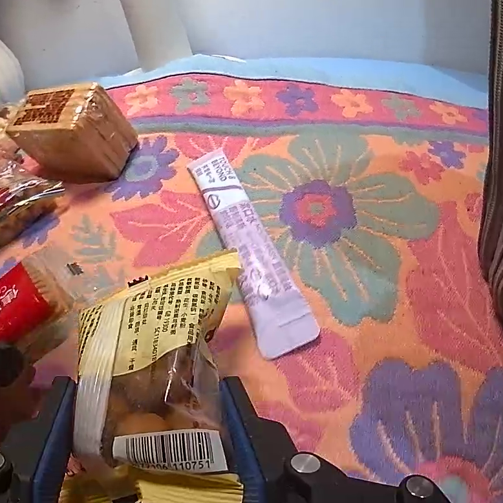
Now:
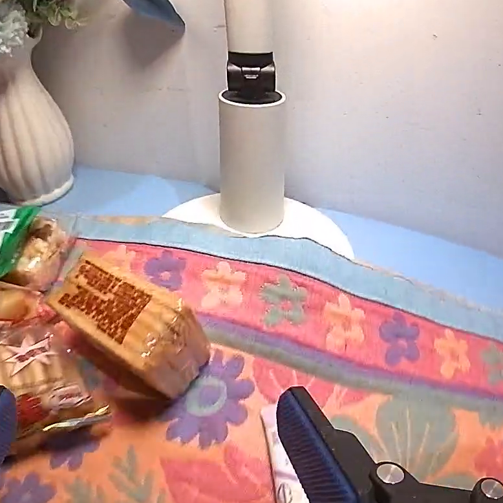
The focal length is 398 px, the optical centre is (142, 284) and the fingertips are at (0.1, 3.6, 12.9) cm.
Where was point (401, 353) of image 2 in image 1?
[300, 107]
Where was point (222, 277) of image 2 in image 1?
[140, 94]
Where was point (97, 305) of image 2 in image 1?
[39, 112]
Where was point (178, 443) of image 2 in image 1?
[123, 201]
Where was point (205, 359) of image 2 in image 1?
[134, 142]
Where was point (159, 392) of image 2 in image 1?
[101, 169]
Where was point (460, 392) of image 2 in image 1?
[366, 125]
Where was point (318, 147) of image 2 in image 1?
[209, 11]
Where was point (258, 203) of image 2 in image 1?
[165, 54]
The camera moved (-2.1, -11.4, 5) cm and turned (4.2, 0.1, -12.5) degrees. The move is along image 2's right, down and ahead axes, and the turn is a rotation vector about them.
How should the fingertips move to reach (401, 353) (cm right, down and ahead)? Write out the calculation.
Same point in image 1: (300, 107)
Lens distortion: too large to triangulate
Depth by eye ~ 18.9 cm
Right of the camera ~ 14.7 cm
Down from the camera ~ 3.9 cm
From the fingertips = (right, down, depth) - fingertips = (14.7, 3.9, 18.9) - (0.1, 3.6, 12.9) = (14.6, 0.3, 6.0) cm
Would the fingertips close on that exact spot? no
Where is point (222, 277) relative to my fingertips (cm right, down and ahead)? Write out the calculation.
Same point in image 1: (140, 94)
Lens distortion: too large to triangulate
Depth by eye ~ 23.3 cm
Right of the camera = (x - centre x) * depth / focal length = (222 - 142) * 23.3 / 398 = 4.7 cm
Down from the camera = (y - centre y) * depth / focal length = (277 - 284) * 23.3 / 398 = -0.4 cm
From the fingertips = (right, down, depth) - fingertips = (4.7, -0.4, 23.3) - (0.1, 3.6, 12.9) = (4.6, -4.0, 10.4) cm
Would the fingertips close on that exact spot? no
